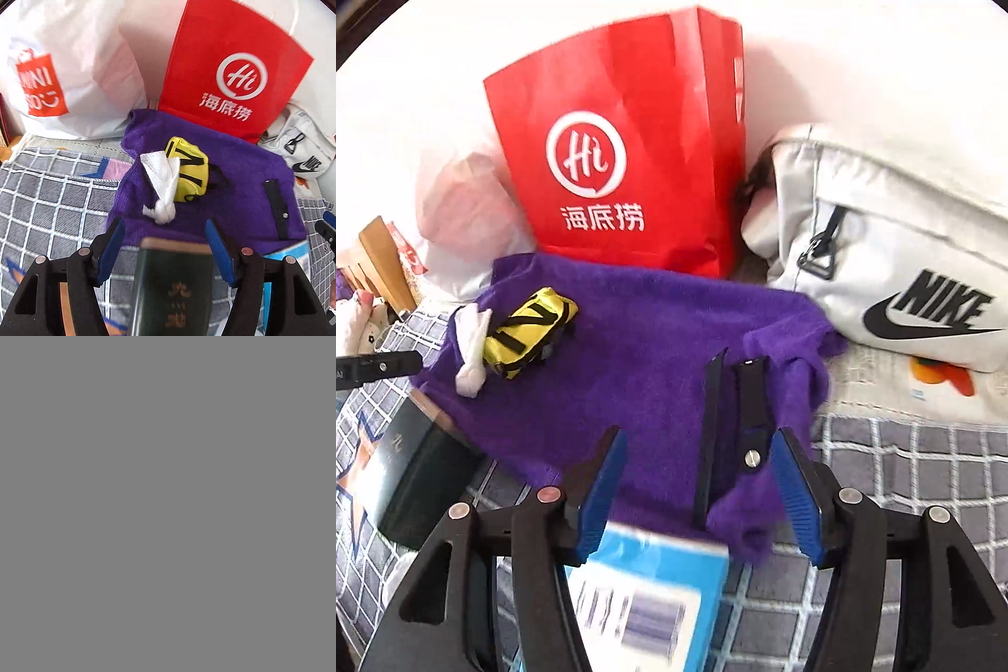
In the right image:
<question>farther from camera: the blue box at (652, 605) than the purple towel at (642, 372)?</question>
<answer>Nope.</answer>
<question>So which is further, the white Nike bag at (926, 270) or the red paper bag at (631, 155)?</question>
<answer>The red paper bag.</answer>
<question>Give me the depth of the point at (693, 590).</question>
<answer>4.3 inches.</answer>
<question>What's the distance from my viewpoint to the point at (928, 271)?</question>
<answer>7.2 inches.</answer>
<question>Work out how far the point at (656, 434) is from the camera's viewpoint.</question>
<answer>8.9 inches.</answer>
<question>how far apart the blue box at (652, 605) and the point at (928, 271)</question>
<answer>11.1 inches.</answer>
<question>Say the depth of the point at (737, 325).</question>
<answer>11.1 inches.</answer>
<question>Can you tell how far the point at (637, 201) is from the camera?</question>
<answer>10.4 inches.</answer>
